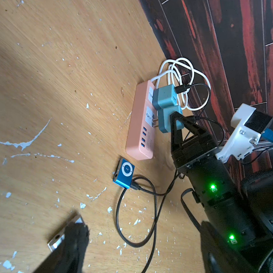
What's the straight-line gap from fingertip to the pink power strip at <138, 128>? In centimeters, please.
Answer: 22.0 centimeters from the fingertips.
